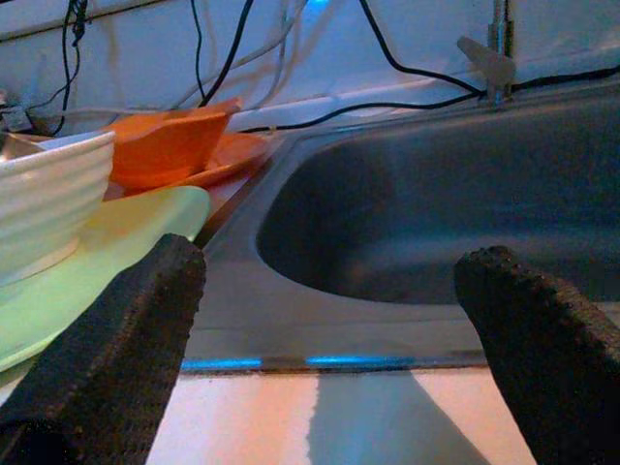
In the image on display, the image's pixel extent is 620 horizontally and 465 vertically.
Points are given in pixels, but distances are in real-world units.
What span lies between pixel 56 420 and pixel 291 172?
319mm

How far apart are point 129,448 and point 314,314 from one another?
0.09 metres

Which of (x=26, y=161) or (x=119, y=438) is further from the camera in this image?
(x=26, y=161)

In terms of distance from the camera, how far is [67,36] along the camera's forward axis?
0.53 metres

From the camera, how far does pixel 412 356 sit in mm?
119

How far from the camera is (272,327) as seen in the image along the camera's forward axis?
143 mm

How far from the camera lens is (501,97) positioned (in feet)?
1.42

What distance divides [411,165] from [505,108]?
116 mm

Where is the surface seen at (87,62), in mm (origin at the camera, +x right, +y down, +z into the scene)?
(-312, -233, 545)

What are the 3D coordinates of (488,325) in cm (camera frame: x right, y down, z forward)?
(4.1, 2.2, 8.8)

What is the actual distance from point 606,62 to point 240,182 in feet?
1.46

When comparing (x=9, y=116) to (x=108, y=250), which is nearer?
(x=108, y=250)

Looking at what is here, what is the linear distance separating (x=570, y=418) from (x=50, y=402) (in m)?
0.08

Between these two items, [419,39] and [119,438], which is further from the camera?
[419,39]

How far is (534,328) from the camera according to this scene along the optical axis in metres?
0.07

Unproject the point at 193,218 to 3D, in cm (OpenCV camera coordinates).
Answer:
(-7.1, -0.6, 23.7)

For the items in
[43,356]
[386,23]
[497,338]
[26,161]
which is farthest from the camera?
[386,23]

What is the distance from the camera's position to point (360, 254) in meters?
0.45

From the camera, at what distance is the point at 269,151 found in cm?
42.7

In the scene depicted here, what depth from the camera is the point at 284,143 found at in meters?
0.45

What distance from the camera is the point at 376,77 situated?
0.49 meters

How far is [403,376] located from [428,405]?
1.2 centimetres

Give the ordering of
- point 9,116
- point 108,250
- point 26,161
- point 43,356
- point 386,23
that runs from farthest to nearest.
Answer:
point 9,116 > point 386,23 > point 108,250 > point 26,161 > point 43,356
